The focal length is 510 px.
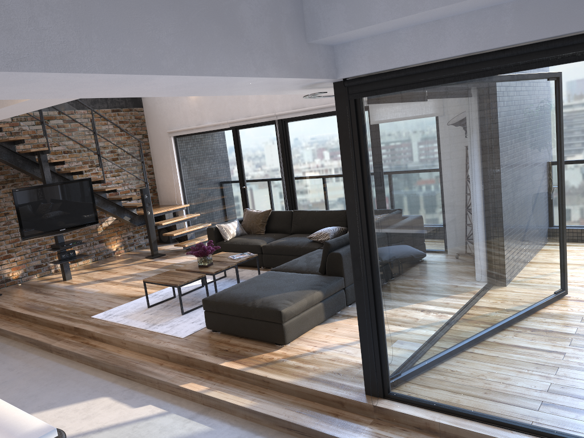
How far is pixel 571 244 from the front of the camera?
2.48 meters

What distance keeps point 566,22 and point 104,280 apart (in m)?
6.88

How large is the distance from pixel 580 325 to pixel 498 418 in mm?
759

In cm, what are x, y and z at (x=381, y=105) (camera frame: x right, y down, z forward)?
(52, -71, 294)

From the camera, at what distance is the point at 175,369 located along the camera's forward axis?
4.40m

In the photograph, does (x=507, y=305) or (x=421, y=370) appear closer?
(x=507, y=305)

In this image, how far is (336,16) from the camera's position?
8.28 feet

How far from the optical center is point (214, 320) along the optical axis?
4807 millimetres

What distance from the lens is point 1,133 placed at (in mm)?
7817

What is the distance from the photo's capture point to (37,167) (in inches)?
307

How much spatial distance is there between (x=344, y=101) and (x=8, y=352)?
481 cm

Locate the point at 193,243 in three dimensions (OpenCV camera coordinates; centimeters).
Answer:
(-169, 28, 866)

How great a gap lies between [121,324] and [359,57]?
13.1 ft

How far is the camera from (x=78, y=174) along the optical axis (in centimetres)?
803

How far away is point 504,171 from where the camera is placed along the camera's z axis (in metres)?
2.60

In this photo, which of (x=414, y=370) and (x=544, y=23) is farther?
(x=414, y=370)

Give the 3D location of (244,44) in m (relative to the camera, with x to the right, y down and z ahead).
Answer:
(-0.21, -0.82, 2.29)

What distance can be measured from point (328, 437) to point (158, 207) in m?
7.33

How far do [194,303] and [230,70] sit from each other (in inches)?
160

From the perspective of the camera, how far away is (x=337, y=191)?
758cm

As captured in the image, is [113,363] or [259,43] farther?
[113,363]

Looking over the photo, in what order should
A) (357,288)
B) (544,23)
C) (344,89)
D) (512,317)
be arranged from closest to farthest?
(544,23), (512,317), (344,89), (357,288)

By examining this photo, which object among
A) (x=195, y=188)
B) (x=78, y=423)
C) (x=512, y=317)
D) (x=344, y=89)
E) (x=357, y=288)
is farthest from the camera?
(x=195, y=188)
